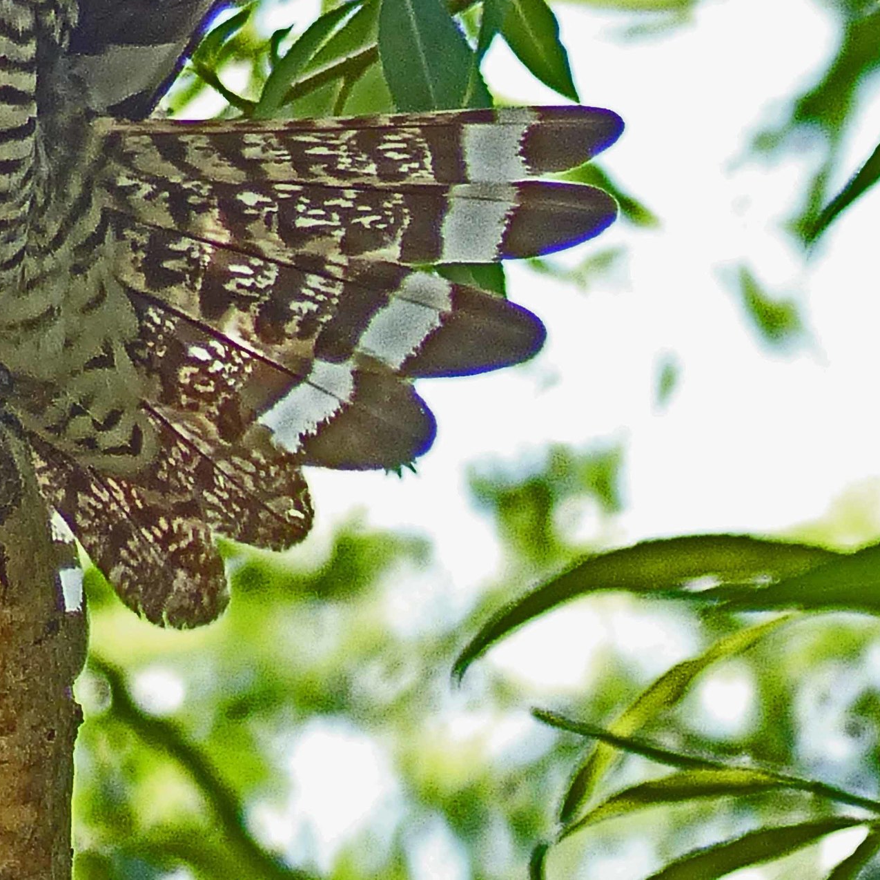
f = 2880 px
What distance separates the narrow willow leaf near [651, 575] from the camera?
around 551 mm
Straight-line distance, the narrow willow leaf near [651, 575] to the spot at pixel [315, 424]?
around 98 mm
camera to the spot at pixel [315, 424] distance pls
around 627 mm
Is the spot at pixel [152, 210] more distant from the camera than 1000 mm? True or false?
false
